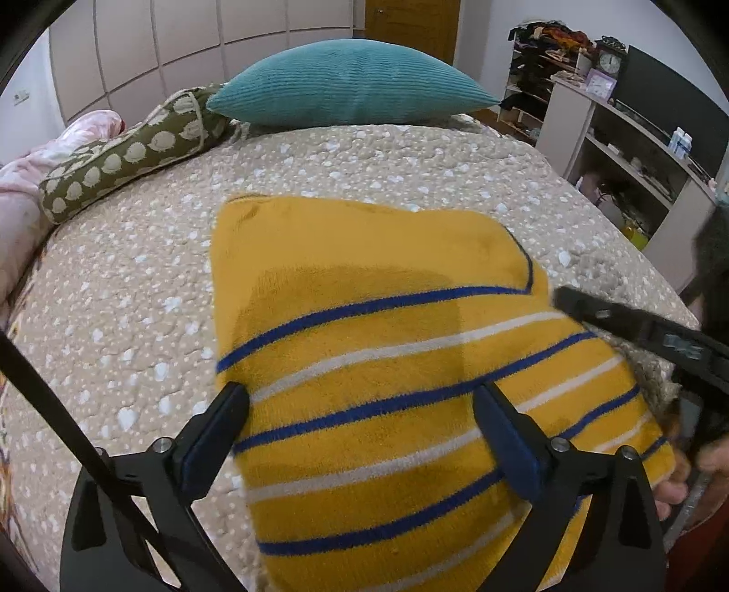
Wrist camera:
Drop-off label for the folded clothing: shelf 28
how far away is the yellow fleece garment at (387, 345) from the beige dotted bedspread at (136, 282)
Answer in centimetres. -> 24.7 cm
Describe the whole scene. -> A mustard-yellow fabric item with blue and pale stripes lies on a speckled beige bed, with black gripper jaws over it. A teal pillow and a green patterned bolster rest on the bed. Behind it are a wooden door, cluttered shelves and a cabinet with a dark screen.
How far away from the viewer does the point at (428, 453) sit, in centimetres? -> 8.7 cm
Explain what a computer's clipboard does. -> It temporarily holds copied or cut data so that it can be pasted elsewhere.
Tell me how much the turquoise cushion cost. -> The photo can't show what the cushion cost, so I can't tell.
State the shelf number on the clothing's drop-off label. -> The drop-off label says shelf 28.
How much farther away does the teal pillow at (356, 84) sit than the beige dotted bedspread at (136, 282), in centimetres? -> 9.5 cm
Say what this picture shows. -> A black gripper is reaching over a striped mustard-yellow piece of knitwear or cloth lying on a bed in a bedroom.
